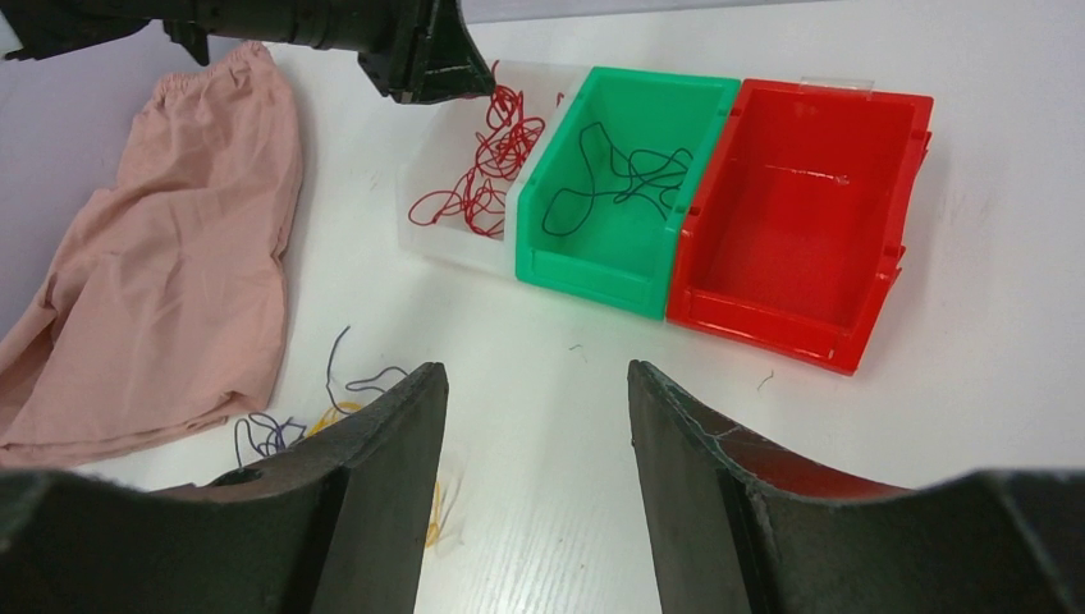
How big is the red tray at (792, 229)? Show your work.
Physical size: about 18.1 cm
Edge pixels: (762, 345), (838, 89)
Size in pixels = sqrt((838 - 762)^2 + (345 - 89)^2) = 267 px
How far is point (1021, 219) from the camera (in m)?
0.374
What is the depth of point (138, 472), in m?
0.482
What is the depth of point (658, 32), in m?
0.569
